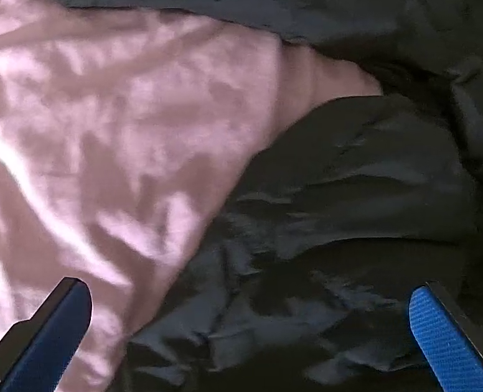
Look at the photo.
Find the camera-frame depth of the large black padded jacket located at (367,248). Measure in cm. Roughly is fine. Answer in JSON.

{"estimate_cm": 20}

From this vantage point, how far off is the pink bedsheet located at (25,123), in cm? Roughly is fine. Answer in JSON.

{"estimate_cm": 24}

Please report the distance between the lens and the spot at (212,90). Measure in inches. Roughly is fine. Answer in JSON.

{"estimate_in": 10}

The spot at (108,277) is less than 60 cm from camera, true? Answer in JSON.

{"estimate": true}

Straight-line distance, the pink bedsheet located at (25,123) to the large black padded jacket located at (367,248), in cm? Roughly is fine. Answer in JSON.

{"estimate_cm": 24}

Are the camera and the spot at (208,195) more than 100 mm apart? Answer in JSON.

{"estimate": true}

